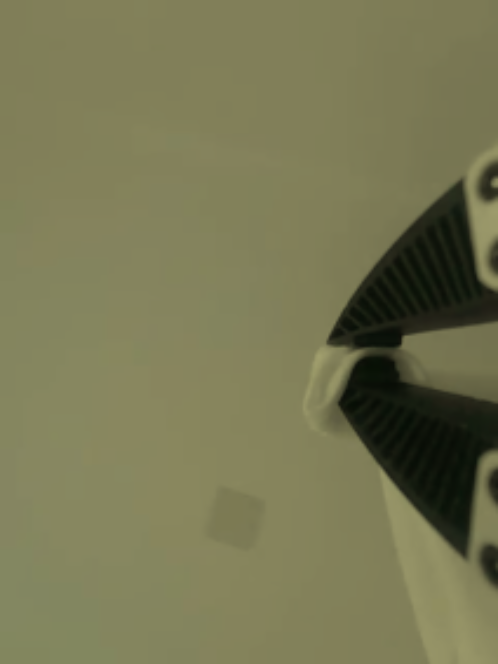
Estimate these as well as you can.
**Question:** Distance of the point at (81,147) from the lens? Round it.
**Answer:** 22 inches.

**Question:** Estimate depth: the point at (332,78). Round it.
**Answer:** 19 inches.

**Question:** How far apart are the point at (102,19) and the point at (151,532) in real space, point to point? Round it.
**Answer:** 22 inches.

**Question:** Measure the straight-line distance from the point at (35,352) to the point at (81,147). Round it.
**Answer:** 10 inches.

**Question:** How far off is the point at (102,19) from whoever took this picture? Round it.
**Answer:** 20 inches.

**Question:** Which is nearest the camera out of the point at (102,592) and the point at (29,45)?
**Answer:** The point at (102,592).

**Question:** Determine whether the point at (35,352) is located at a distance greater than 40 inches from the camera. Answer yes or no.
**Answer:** No.

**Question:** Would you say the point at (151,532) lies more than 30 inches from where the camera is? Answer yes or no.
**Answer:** No.

